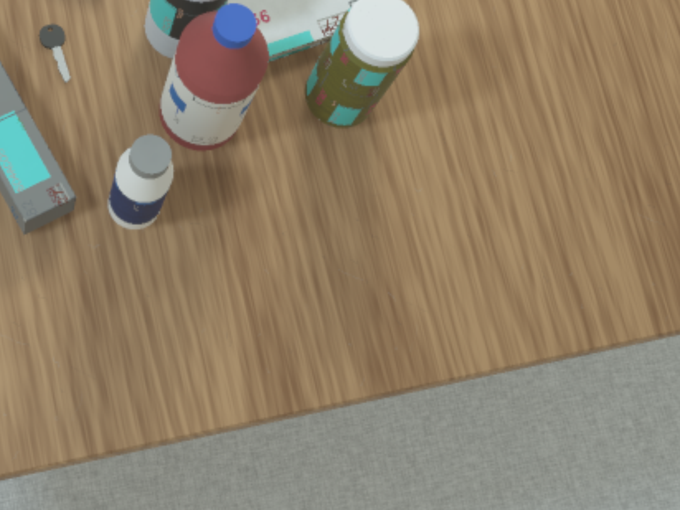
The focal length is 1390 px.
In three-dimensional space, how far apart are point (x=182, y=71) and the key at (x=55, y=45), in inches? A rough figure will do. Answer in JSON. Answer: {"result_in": 6}
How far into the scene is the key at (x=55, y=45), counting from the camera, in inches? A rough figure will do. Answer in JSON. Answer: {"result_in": 45}
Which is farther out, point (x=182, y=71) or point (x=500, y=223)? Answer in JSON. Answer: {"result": "point (x=500, y=223)"}
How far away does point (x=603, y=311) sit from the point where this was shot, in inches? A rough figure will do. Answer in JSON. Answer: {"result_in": 47}
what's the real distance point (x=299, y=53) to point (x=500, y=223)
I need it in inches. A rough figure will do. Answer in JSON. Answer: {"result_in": 9}
